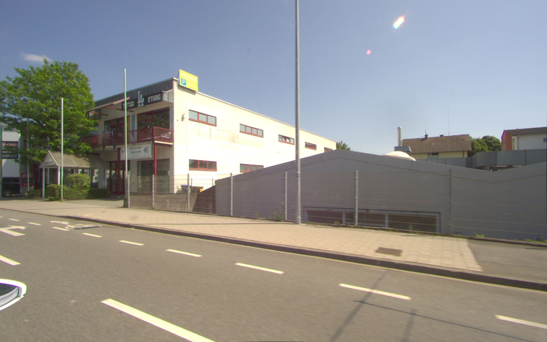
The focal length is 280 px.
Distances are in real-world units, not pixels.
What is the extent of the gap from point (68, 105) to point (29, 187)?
33.1 feet

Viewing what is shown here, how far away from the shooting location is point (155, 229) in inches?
352

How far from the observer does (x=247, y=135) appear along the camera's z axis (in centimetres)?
2983

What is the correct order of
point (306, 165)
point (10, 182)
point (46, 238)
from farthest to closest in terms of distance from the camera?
point (10, 182), point (306, 165), point (46, 238)

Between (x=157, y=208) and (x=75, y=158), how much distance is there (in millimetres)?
12963

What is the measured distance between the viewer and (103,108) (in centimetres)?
2726

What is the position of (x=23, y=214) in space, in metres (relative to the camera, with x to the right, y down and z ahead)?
(-11.52, 1.68, 12.87)

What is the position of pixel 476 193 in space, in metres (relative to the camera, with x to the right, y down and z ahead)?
(8.03, 0.66, 11.07)

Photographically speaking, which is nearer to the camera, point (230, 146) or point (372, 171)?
point (372, 171)

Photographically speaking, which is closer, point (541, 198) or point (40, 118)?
point (541, 198)

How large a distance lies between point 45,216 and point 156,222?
18.8 feet

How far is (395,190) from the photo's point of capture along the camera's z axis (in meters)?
12.6

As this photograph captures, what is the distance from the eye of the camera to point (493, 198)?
10.8 metres

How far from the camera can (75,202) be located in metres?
17.7

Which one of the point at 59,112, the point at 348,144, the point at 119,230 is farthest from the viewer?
the point at 348,144

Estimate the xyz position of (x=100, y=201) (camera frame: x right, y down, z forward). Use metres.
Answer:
(-11.50, 1.59, 18.52)

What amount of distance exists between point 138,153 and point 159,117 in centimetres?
617

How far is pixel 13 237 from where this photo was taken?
7465mm

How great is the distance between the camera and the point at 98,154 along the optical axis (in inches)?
963

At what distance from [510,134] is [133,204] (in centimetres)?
7063

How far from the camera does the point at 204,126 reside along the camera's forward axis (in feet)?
80.4

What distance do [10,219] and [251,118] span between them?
878 inches

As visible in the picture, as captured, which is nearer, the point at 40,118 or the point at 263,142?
the point at 40,118
